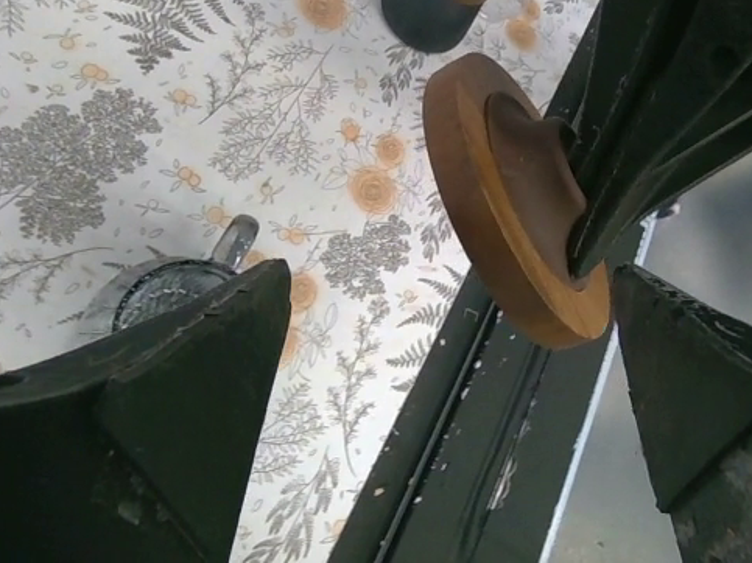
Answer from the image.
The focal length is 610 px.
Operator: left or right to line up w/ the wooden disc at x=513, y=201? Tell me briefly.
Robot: Right, judging by the image.
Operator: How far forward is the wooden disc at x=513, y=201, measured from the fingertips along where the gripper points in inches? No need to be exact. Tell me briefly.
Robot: Approximately 1 in.
